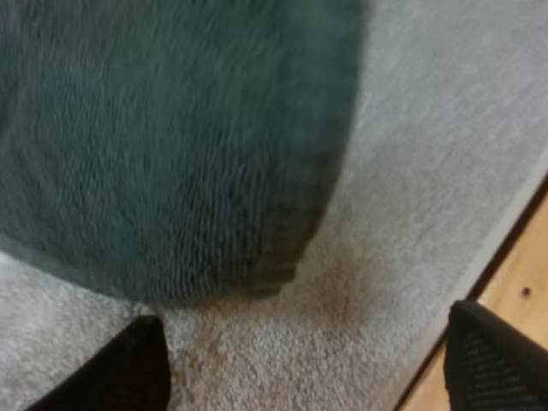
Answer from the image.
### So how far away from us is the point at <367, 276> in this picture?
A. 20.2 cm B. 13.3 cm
A.

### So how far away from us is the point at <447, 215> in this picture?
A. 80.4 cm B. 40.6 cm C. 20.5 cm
C.

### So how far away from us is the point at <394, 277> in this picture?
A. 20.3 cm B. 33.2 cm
A.

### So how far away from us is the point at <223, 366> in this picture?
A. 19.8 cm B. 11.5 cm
A.

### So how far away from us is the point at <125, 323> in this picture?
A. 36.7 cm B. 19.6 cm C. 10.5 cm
B.

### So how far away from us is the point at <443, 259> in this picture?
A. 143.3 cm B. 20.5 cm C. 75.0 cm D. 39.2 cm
B.

